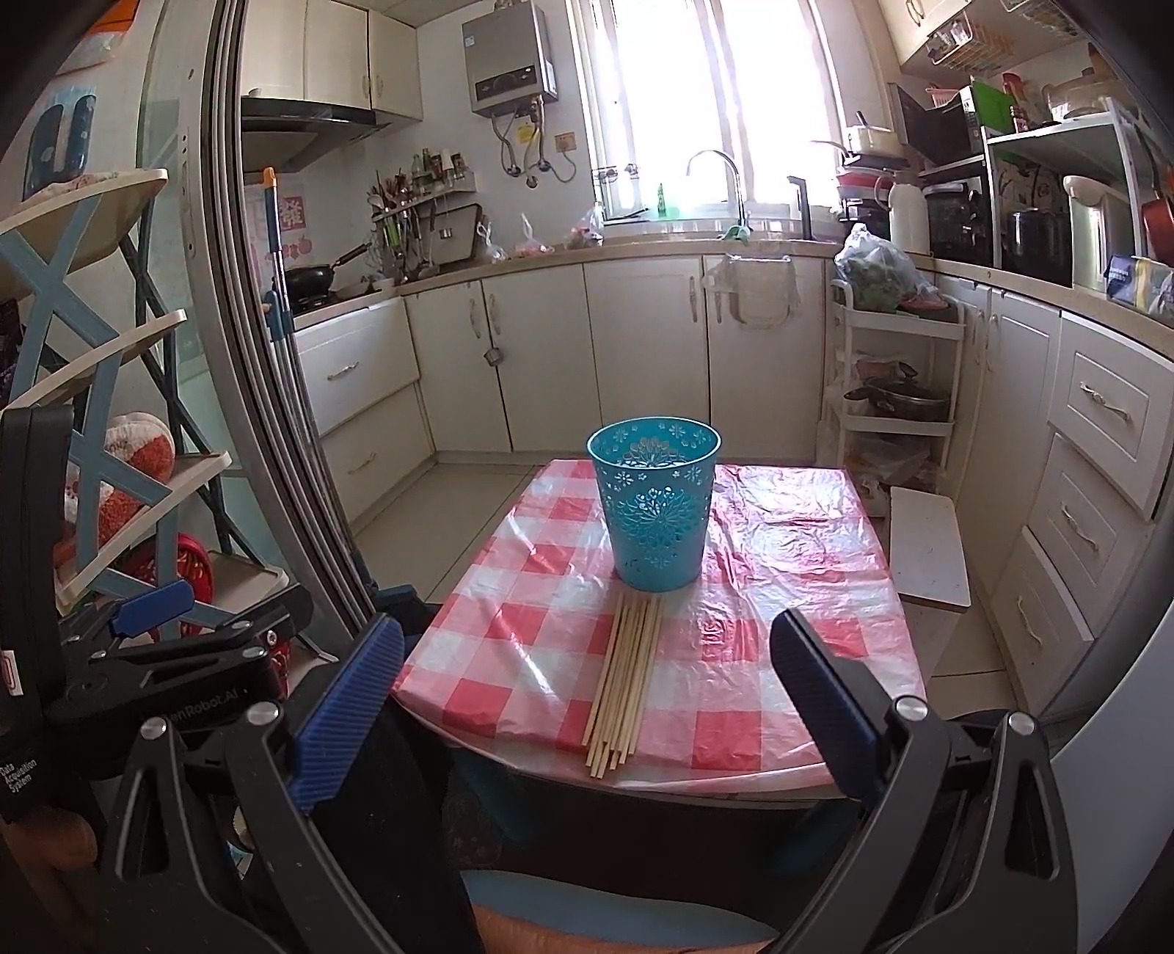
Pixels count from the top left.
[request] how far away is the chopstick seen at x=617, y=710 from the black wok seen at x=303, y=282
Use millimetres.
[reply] Looks like 1698mm.
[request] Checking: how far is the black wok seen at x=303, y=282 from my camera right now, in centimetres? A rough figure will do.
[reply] Around 128cm.
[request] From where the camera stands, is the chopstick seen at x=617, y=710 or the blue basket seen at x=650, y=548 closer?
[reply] The chopstick is in front.
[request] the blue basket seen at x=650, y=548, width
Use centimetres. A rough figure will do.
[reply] It measures about 11cm.
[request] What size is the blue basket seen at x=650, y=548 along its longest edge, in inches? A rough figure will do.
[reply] I'd guess 7in.
